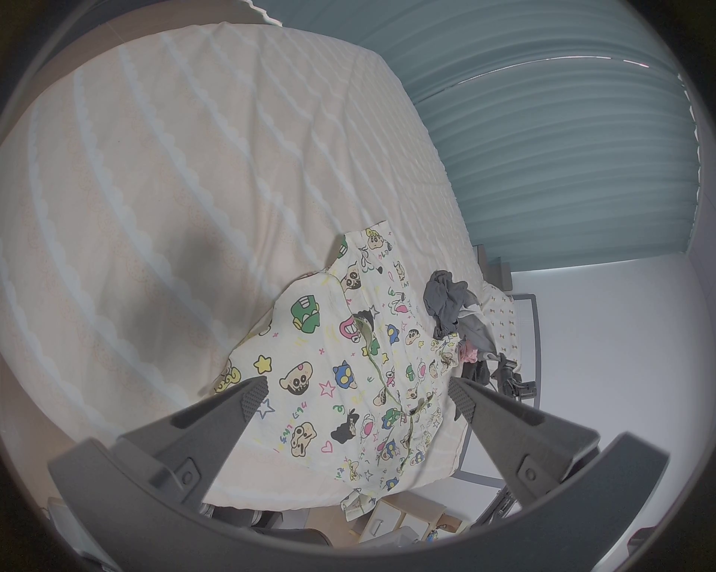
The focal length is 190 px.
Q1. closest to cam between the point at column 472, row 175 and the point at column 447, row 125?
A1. The point at column 447, row 125.

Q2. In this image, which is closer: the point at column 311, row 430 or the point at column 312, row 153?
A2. The point at column 311, row 430.

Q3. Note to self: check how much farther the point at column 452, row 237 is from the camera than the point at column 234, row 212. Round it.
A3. Around 65 cm.

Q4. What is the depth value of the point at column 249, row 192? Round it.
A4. Around 19 cm.

